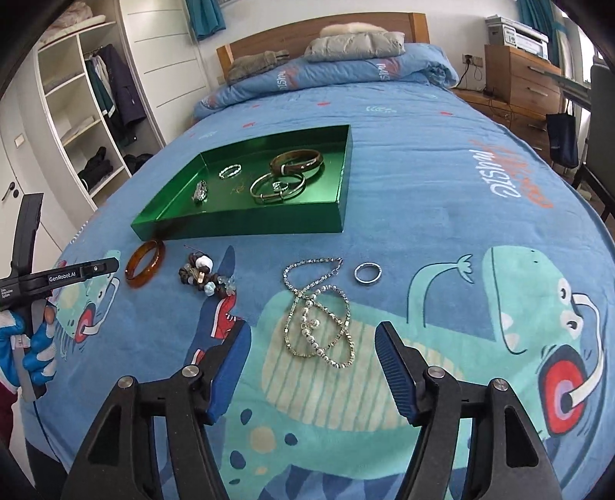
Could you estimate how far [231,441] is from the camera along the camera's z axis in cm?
11.9

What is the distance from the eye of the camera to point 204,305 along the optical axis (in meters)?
0.192

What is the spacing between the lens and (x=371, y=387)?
0.128m

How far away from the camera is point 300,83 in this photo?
100.3cm

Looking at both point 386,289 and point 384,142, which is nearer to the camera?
point 386,289

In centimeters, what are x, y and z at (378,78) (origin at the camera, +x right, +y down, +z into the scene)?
(33.3, -94.4, 91.5)

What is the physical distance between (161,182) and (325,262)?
0.493m

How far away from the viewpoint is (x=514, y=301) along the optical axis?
131 millimetres

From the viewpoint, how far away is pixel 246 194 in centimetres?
29.6

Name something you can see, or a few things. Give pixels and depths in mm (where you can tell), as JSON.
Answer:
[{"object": "green tray", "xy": [246, 224], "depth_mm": 228}, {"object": "silver chain", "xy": [319, 312]}, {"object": "beaded bracelet", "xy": [205, 275]}, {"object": "wooden dresser", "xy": [522, 85]}, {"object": "small silver ring", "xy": [367, 273]}, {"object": "amber bangle", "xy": [145, 262]}]

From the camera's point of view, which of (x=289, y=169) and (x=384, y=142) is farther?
(x=384, y=142)

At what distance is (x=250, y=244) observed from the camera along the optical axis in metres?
0.228

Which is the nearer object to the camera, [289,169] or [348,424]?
[348,424]

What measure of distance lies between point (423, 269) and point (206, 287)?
179 millimetres

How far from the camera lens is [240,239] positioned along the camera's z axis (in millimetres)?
236

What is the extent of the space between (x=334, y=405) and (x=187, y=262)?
0.673ft

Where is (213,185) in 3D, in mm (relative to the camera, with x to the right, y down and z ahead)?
(-160, -123, 343)

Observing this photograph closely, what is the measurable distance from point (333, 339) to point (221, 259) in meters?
0.138
